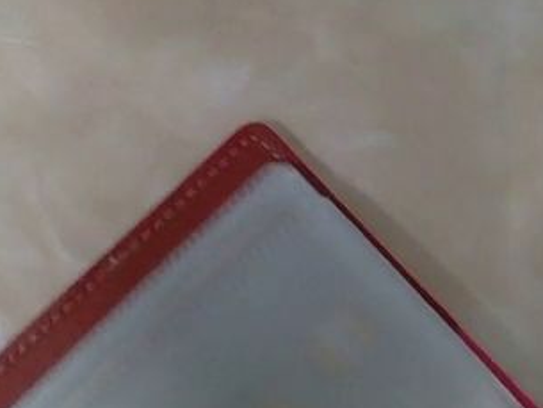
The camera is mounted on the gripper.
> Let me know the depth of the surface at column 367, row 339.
14.0 centimeters.
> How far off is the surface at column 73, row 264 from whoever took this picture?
14.2 centimeters.
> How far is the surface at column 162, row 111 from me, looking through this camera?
14.4 centimeters.
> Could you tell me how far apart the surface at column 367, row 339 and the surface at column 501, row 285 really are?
2.9 centimeters.
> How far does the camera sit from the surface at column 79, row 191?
14.3 centimeters.
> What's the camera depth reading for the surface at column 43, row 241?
14.2 centimeters.
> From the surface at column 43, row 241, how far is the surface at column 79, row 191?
1.3 centimeters.
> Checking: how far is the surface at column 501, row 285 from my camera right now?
14.1 centimeters.
